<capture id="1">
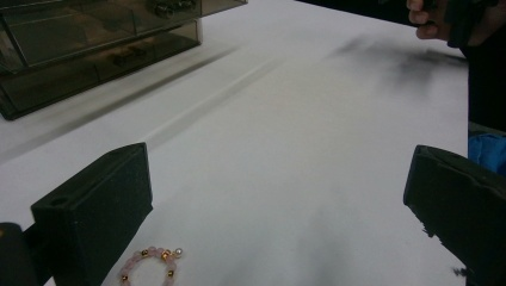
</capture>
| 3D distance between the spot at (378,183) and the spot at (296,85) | 14.6 centimetres |
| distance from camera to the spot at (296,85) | 29.3 centimetres |
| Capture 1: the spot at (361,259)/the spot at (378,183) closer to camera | The spot at (361,259) |
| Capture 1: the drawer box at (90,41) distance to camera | 16.4 centimetres |
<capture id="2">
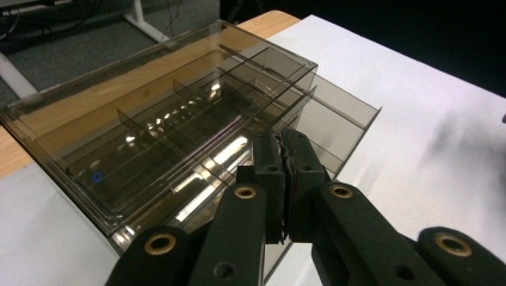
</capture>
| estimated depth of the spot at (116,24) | 174.8 centimetres |
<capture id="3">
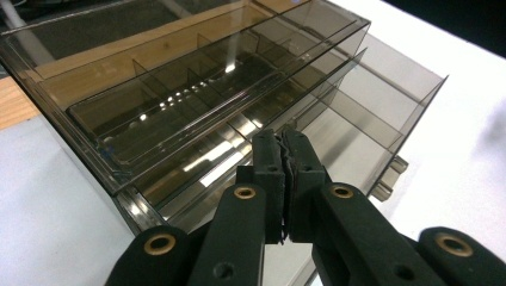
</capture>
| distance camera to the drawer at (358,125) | 28.7 centimetres |
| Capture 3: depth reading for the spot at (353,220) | 6.2 centimetres |
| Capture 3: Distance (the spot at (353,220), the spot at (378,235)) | 0.7 centimetres |
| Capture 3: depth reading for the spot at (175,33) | 23.5 centimetres |
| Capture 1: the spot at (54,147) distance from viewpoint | 19.1 centimetres |
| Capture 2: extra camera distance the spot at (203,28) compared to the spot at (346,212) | 22.3 centimetres |
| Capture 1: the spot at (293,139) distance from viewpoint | 22.0 centimetres |
